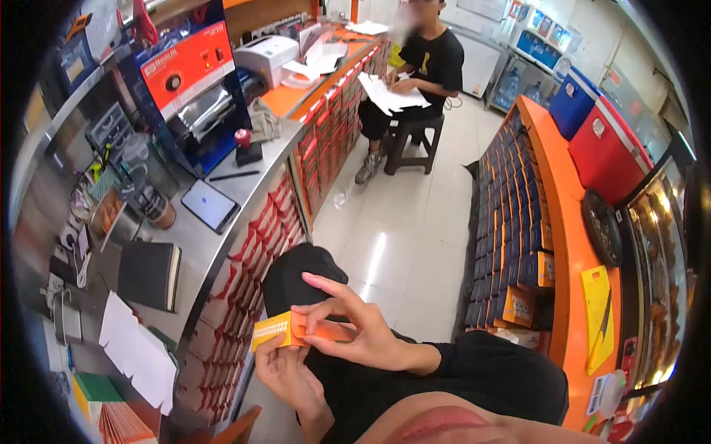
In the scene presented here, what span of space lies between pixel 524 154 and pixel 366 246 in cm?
102.3

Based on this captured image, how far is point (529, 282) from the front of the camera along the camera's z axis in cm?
61.7

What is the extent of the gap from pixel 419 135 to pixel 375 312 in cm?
181.2

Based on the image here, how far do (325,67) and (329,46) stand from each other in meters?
0.289

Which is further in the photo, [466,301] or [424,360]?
[466,301]

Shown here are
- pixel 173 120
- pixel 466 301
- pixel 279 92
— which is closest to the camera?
pixel 173 120

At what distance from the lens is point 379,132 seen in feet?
3.976

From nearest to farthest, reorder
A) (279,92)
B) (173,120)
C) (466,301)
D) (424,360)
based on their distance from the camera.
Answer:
1. (424,360)
2. (173,120)
3. (279,92)
4. (466,301)

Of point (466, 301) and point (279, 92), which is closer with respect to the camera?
point (279, 92)

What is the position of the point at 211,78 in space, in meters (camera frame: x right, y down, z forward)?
(-0.295, -0.284, 0.318)

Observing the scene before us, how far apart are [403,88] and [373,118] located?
0.787ft

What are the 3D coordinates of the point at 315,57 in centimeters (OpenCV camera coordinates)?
(-19.7, -74.7, 83.4)

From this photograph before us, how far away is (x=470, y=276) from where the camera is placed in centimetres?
110.3

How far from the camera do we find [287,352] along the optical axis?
0.226 metres

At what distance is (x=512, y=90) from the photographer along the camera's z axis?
1968mm

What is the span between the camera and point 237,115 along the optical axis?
47.2 centimetres

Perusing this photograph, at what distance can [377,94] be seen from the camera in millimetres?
917

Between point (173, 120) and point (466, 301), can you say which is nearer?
point (173, 120)

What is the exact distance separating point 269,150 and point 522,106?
129.7cm

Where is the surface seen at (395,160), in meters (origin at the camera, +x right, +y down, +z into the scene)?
(0.252, -0.400, 1.483)

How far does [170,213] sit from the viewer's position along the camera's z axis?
376 millimetres

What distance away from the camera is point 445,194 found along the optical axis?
1.565 metres

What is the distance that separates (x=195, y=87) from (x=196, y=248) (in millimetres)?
324
